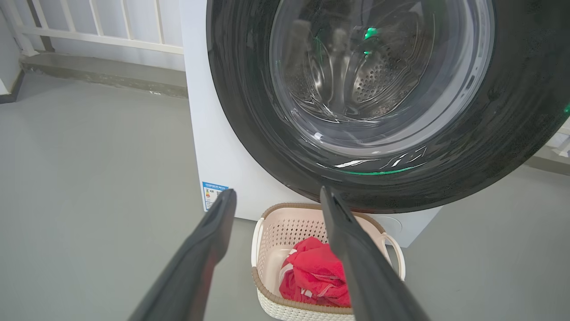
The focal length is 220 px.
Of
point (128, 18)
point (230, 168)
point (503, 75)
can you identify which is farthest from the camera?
point (128, 18)

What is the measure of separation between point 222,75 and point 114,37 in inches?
42.72

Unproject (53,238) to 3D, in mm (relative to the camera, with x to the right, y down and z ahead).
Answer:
(-519, 188, 461)

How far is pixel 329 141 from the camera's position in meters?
0.400

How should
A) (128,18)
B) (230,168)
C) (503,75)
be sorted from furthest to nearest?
(128,18)
(230,168)
(503,75)

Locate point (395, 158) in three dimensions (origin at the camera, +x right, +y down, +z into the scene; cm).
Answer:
(19.4, 0.6, 37.8)

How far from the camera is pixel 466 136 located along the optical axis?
0.330 metres

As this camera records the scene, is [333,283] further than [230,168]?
No

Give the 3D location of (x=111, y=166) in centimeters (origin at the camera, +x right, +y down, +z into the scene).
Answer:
(-52.8, 3.5, 65.3)

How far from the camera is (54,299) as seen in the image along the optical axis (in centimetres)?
37.3

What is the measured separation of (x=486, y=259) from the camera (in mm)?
565

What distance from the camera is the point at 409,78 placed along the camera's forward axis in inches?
13.54

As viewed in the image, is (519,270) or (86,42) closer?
(519,270)

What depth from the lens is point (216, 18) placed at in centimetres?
28.7

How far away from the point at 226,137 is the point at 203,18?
195mm

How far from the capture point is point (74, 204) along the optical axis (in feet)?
1.755

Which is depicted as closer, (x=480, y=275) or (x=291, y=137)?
(x=291, y=137)

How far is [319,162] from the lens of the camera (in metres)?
0.394

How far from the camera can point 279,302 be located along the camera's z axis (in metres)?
0.323

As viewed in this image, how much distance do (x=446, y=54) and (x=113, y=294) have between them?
27.67 inches

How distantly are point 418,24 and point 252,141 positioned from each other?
0.995ft

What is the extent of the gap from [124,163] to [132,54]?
710 millimetres

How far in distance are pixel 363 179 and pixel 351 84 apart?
170 mm
